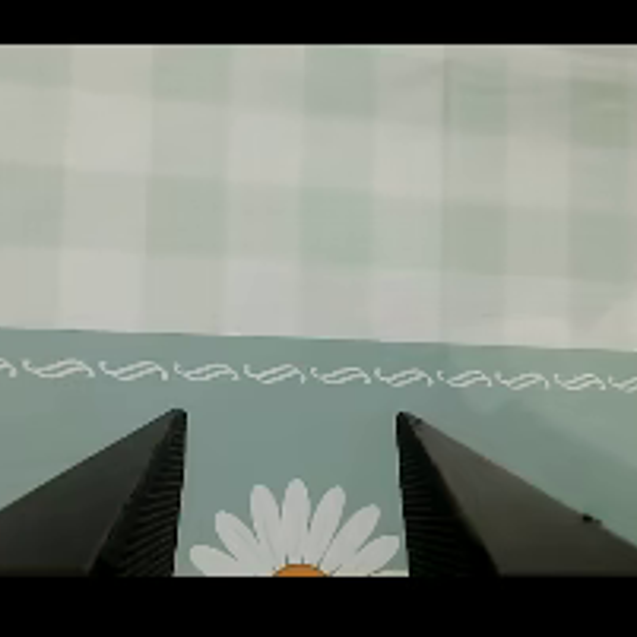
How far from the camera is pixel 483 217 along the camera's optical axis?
1.391 ft

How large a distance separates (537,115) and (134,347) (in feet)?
0.853

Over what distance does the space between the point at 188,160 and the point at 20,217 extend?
0.282ft

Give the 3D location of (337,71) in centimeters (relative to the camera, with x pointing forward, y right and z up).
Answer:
(40.9, 1.0, 13.3)

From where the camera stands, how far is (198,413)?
374mm

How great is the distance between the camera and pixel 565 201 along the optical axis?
0.438 m

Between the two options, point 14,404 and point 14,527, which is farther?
point 14,404

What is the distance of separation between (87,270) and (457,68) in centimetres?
23.1

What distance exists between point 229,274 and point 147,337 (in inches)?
2.04

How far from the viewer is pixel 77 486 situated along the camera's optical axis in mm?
87

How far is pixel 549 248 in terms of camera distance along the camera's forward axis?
433 mm

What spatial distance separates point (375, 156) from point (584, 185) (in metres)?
0.127

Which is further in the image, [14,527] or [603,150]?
[603,150]

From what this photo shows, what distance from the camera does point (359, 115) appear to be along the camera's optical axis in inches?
16.13

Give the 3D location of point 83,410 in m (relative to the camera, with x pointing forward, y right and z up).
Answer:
(0.360, -0.111, -0.044)

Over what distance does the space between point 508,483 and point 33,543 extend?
5.4 cm

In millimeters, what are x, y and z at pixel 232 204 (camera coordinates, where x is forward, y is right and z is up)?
(388, -44, 58)

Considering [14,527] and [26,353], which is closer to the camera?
[14,527]

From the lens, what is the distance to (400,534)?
15.58 inches

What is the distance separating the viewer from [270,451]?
382 millimetres

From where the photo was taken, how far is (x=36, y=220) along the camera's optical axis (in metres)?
0.362
